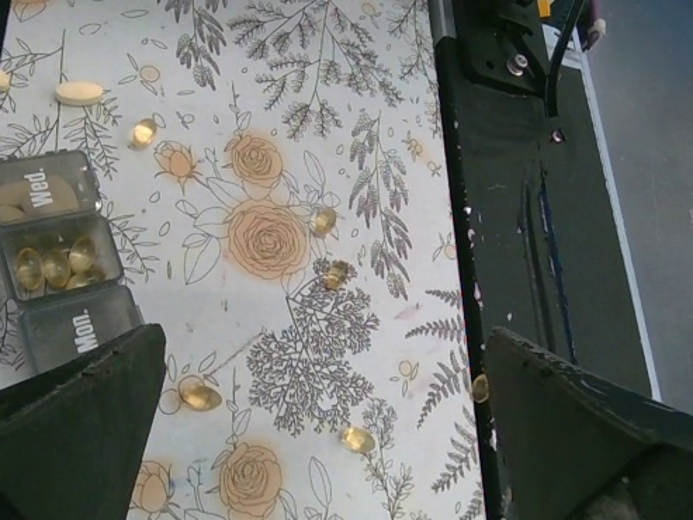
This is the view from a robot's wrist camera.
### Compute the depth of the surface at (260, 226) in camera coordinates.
10.2in

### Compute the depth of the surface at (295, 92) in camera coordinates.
11.6in

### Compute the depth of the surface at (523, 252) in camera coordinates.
12.8in

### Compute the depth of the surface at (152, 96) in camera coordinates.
10.1in

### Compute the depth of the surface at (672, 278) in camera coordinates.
14.7in

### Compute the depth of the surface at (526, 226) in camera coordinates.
13.1in

